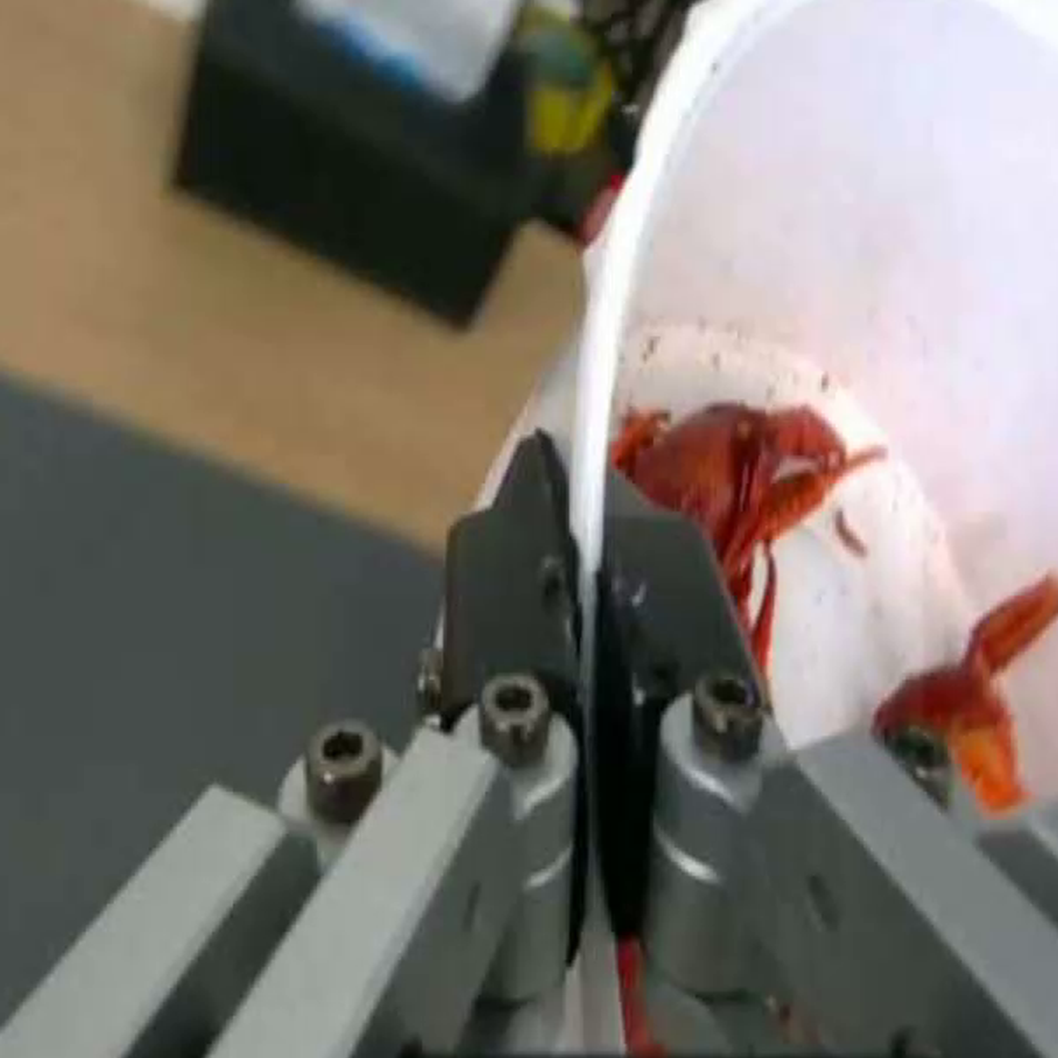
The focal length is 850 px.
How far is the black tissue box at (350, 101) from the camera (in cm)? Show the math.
Real size ~ 20.5 cm
Endpoints: (199, 27), (531, 190)
Size in pixels = sqrt((531 - 199)**2 + (190 - 27)**2) = 370 px
Depth = focal length * real size / size in pixels = 850 * 20.5 / 370 = 47.1 cm
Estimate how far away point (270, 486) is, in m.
0.474
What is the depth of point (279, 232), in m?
0.540
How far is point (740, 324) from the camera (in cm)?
22.5
